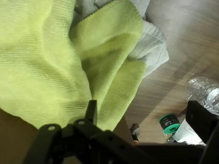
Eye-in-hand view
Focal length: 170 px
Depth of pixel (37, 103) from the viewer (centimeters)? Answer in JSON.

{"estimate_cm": 17.4}

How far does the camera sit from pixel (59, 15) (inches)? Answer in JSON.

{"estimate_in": 5.4}

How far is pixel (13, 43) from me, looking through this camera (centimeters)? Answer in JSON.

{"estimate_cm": 14.4}

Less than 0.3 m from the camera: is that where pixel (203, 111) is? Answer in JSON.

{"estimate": true}

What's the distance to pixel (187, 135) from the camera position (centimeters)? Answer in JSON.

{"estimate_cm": 40.9}

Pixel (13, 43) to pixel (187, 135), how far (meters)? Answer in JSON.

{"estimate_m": 0.414}

